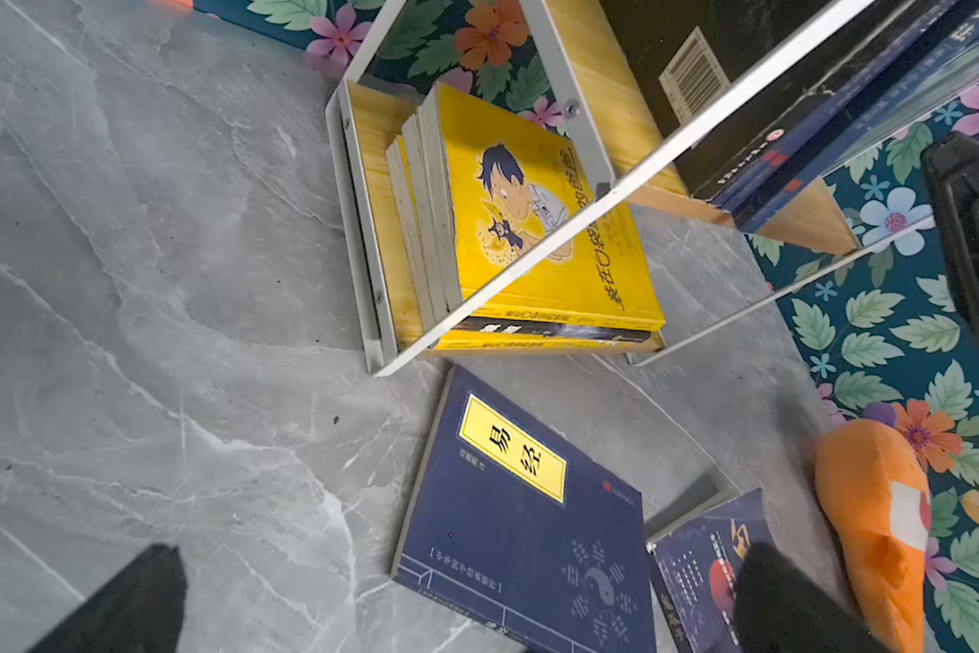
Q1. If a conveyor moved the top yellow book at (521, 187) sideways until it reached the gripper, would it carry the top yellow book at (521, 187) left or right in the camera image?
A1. left

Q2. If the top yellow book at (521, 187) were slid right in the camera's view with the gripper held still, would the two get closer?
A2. no

